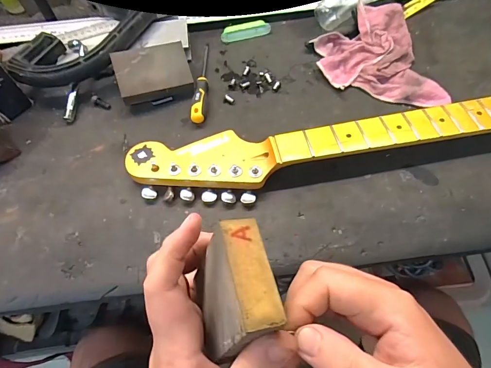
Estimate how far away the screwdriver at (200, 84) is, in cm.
49.1
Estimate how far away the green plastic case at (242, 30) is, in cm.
55.1
